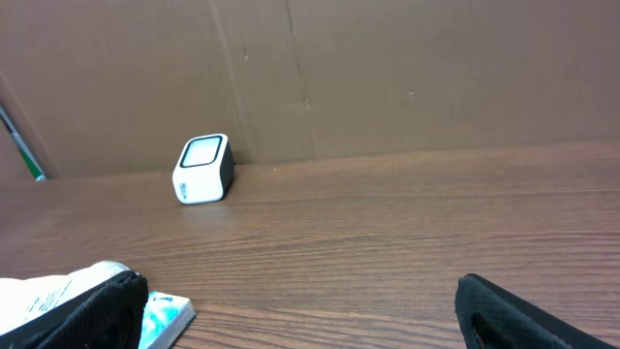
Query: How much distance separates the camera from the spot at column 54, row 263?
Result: 0.476 metres
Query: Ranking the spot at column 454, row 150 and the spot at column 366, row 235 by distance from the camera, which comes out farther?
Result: the spot at column 454, row 150
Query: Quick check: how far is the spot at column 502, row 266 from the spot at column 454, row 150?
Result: 0.300 metres
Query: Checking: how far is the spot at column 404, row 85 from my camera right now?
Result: 0.558 metres
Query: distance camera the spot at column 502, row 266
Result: 0.321 metres
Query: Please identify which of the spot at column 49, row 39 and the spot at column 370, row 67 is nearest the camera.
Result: the spot at column 370, row 67
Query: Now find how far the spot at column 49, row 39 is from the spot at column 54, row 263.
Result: 0.526 metres
